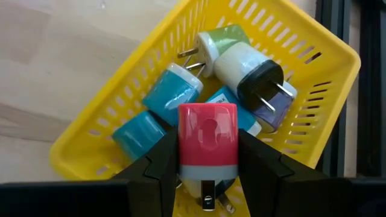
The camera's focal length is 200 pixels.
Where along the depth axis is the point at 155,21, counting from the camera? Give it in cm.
17

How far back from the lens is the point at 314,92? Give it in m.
0.14

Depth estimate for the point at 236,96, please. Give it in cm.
12

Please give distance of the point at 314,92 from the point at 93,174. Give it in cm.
15

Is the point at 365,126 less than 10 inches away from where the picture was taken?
Yes.

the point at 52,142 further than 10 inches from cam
No.

